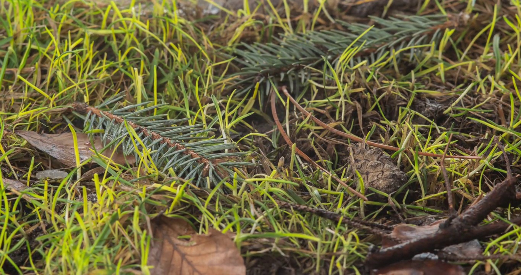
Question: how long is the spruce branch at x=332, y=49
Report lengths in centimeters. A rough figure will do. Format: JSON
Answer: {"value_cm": 13}

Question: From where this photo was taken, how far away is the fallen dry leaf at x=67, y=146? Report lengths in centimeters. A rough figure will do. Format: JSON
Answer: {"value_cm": 35}

